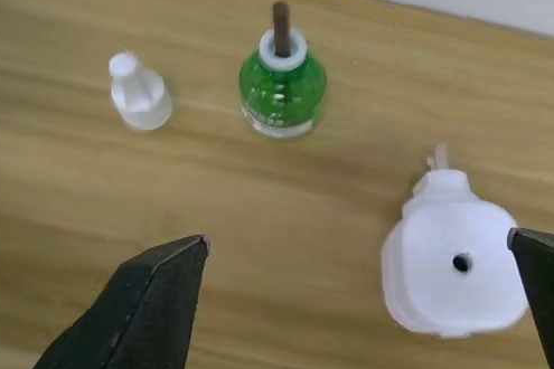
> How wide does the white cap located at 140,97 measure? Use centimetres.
2.5 cm
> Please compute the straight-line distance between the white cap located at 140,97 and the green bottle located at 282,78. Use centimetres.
7.1 cm
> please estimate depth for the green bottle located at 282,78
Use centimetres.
19.9 cm
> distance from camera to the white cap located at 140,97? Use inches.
8.2 in
